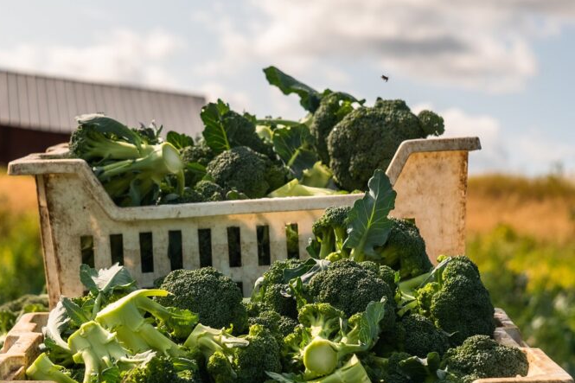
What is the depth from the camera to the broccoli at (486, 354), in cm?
218.6
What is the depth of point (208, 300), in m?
2.322
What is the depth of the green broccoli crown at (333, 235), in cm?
258.8
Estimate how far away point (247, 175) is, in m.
3.018
